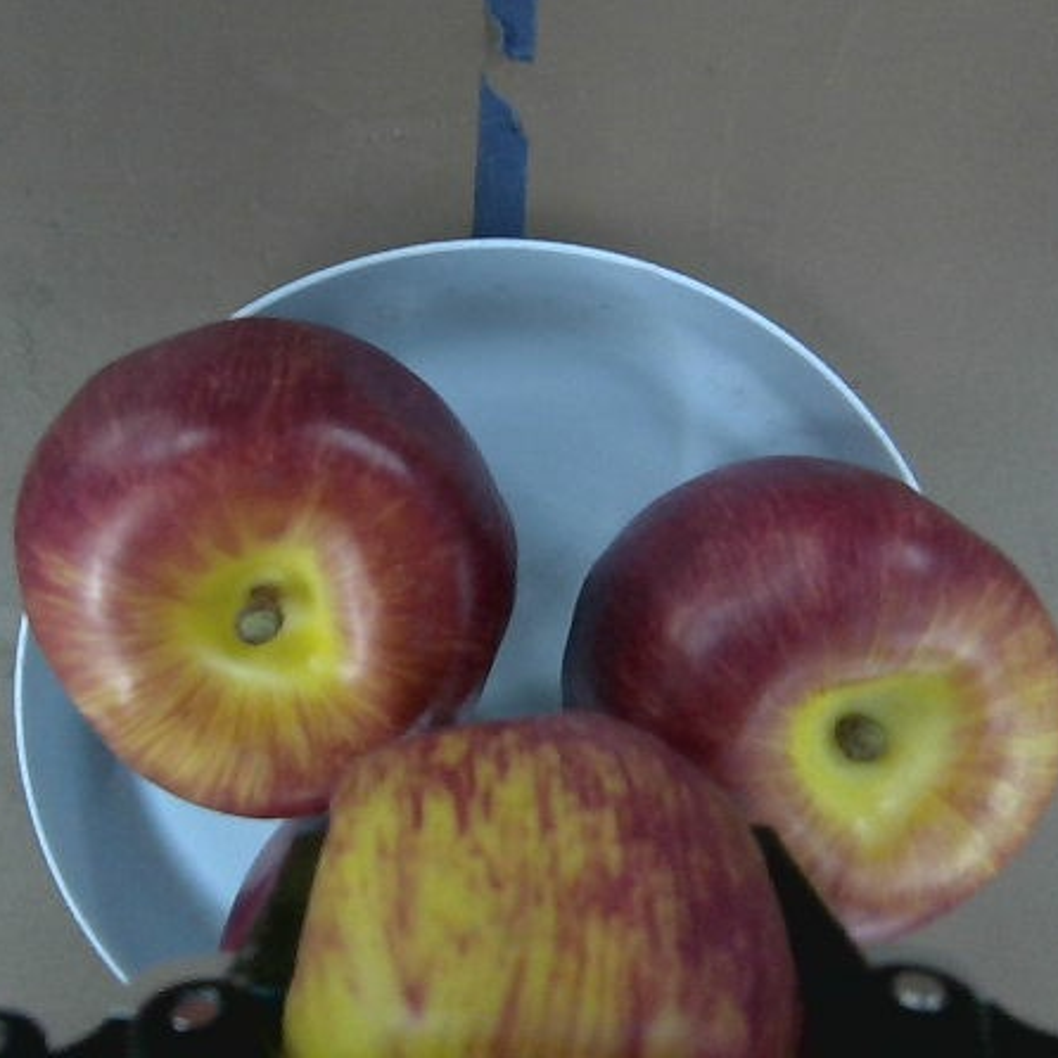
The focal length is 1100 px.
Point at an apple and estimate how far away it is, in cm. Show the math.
Pixel: (793, 617)
Edge pixels: (644, 513), (1032, 829)
Size in the image = sqrt((1032 - 644)^2 + (829 - 513)^2) = 500 px
Physical size: about 7.4 cm
Distance = focal length * physical size / size in the image = 1100 * 7.4 / 500 = 16.3 cm
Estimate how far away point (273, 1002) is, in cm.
11.3
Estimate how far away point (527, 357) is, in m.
0.21
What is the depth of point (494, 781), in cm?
12.4
